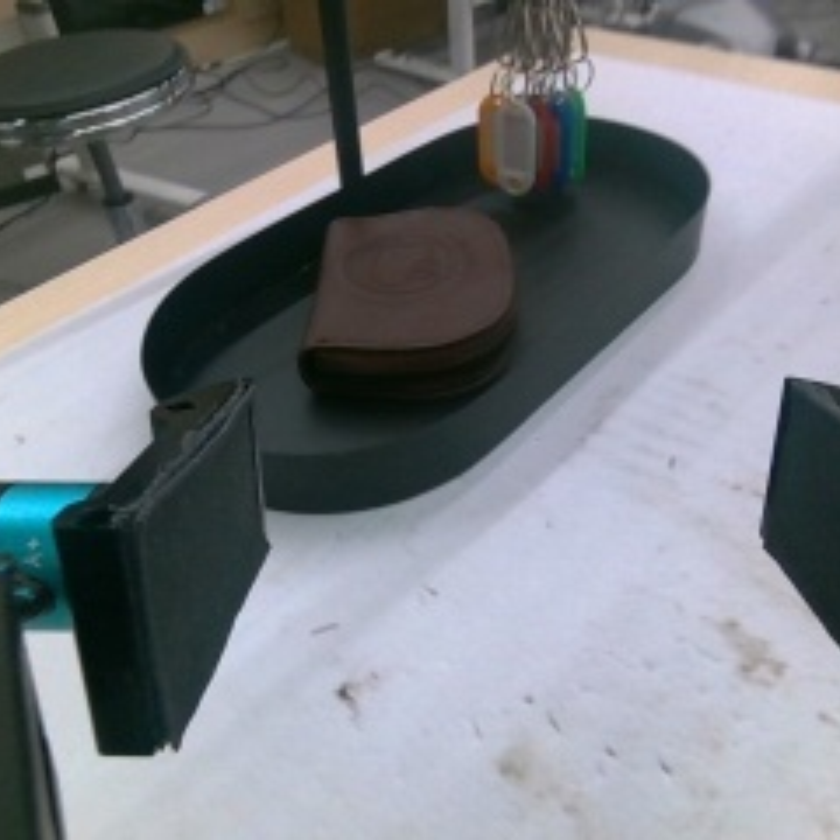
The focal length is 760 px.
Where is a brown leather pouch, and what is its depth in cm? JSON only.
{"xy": [407, 334], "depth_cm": 29.3}
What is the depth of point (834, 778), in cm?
19.2
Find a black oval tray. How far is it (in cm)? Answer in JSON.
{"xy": [603, 243], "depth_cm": 38.3}
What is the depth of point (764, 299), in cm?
34.2
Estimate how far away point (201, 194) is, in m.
1.702
